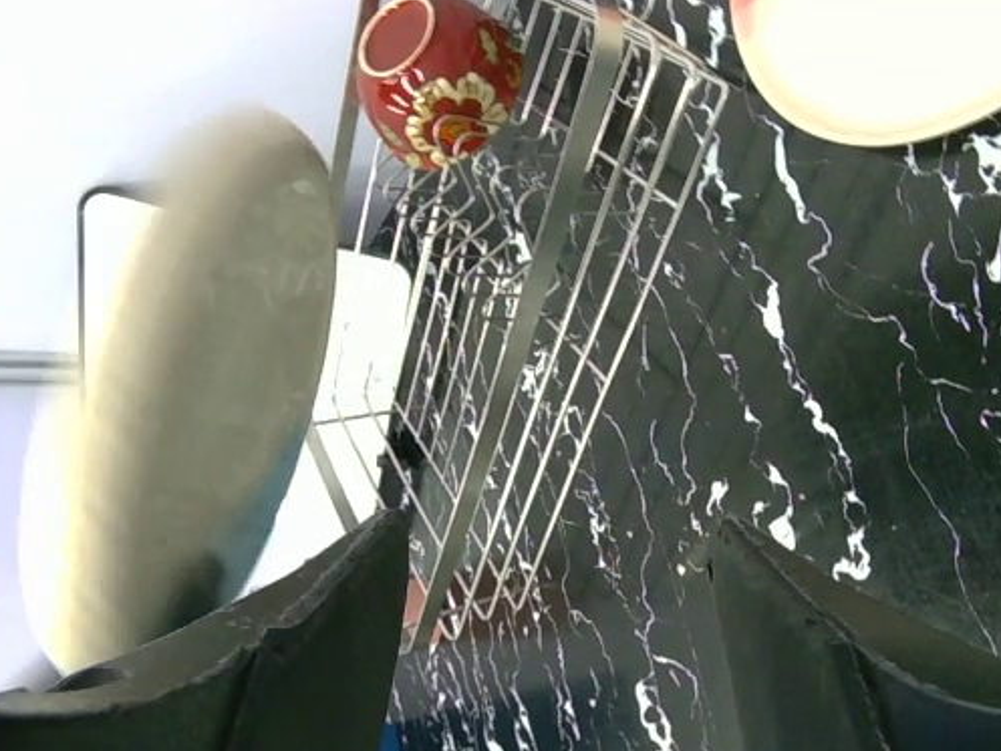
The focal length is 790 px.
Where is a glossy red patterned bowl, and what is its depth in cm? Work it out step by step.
Position in the image: (440, 65)
Edge pixels: (372, 18), (495, 131)
Apparent size = √((495 − 372)² + (131 − 18)²) = 167 px
Actual size ≈ 10.6 cm
Distance = focal length × actual size ÷ apparent size = 790 × 10.6 ÷ 167 = 50.1 cm
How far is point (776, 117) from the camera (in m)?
0.388
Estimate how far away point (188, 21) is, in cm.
54.9
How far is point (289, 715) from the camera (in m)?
0.087
